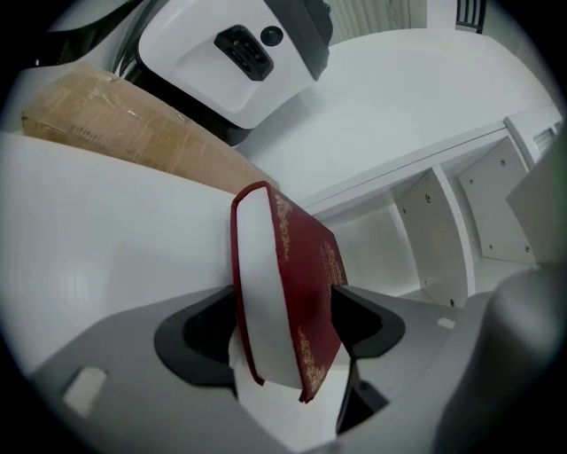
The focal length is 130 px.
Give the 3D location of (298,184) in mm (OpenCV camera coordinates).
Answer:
(47, -149, 483)

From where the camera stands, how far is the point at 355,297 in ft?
0.198

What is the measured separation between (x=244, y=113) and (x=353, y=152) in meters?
0.377

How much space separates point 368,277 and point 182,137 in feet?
1.823

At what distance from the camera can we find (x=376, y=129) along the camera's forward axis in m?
0.353

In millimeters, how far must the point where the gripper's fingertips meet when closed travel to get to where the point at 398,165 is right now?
199

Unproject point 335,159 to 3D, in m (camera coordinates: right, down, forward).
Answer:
(0.174, -0.230, 0.424)

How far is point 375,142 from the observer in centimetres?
35.7

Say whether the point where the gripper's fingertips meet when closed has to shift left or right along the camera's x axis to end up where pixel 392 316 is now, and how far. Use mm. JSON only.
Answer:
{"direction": "right", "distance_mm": 35}

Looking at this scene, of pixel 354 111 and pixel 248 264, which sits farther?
pixel 354 111

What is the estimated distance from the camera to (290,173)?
50.4cm

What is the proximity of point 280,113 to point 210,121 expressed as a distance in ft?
1.314

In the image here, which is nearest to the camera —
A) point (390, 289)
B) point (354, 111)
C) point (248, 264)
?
point (248, 264)

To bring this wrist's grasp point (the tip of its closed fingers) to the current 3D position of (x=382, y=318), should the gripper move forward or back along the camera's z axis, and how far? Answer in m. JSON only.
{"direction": "back", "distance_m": 0.071}

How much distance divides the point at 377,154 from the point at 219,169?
0.462m

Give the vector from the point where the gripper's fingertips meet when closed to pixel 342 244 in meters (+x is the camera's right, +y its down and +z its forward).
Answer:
(0.166, 0.005, 0.277)

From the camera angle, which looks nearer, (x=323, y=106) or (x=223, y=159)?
(x=223, y=159)

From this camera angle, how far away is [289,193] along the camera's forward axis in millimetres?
497

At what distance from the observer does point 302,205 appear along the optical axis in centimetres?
21.3

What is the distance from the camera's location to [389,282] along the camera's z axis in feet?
1.040

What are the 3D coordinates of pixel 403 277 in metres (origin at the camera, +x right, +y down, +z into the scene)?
(0.344, 0.152, 0.300)

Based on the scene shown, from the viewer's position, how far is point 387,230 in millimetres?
333

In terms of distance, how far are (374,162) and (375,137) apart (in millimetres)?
98

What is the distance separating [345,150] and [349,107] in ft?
0.704

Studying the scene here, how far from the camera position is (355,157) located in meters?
0.390

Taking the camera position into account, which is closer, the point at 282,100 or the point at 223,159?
the point at 223,159

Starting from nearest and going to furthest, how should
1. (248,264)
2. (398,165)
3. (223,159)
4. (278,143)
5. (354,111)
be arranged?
(248,264) < (398,165) < (223,159) < (354,111) < (278,143)
